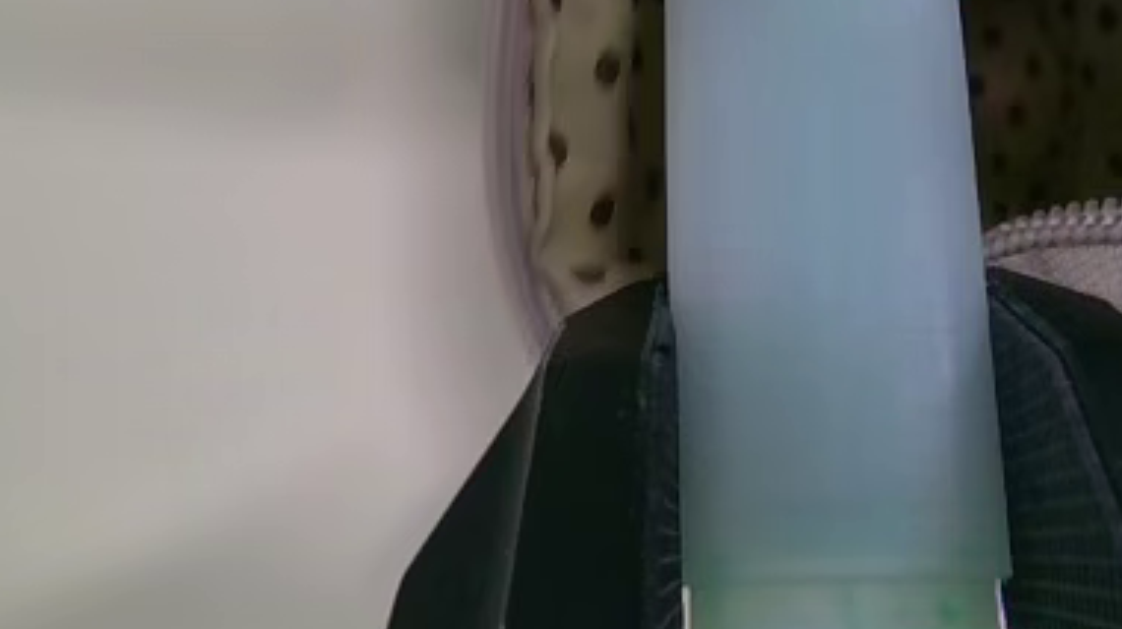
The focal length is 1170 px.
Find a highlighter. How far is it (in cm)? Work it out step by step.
Pixel: (819, 220)
Edge pixels: (668, 110), (966, 95)
Size in pixels = sqrt((966 - 668)^2 + (110 - 95)^2) = 298 px
Actual size: about 2.4 cm
Distance = focal length * actual size / size in pixels = 1170 * 2.4 / 298 = 9.4 cm
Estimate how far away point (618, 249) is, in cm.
13.2
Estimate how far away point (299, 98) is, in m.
0.142
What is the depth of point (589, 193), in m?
0.129
